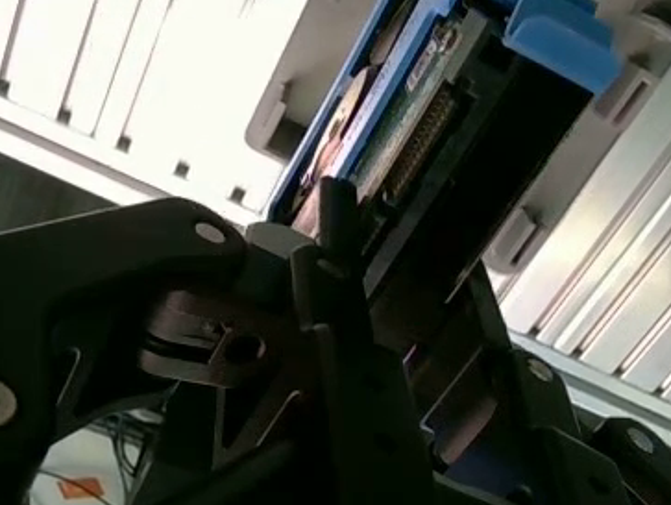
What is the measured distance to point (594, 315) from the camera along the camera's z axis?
532 mm

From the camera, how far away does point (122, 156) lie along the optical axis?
0.482 metres

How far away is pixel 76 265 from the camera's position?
0.304 ft

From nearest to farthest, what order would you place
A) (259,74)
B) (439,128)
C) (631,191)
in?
(439,128) → (259,74) → (631,191)

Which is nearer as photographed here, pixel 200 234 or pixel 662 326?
pixel 200 234

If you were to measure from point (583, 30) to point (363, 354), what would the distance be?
6.4cm

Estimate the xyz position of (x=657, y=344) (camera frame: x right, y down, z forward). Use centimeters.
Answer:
(24.2, 7.0, 54.2)

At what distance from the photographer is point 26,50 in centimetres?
45.3

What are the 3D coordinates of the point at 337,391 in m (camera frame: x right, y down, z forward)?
(0.000, 0.017, 0.090)

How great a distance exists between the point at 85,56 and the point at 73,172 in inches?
2.99

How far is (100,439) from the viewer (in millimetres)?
1445

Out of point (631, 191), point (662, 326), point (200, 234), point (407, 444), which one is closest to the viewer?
point (407, 444)

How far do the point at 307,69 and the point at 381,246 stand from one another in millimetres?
331

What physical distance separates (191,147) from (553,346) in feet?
0.979

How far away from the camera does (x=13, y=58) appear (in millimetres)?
458

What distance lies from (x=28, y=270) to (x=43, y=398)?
21 millimetres

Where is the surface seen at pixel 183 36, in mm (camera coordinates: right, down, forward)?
(-91, -129, 449)

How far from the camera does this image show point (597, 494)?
9.1cm

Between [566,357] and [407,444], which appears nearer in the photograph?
[407,444]

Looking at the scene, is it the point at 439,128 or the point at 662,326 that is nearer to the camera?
the point at 439,128

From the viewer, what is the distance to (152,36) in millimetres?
449

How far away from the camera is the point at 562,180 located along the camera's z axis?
0.477m

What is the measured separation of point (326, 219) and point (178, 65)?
351 millimetres
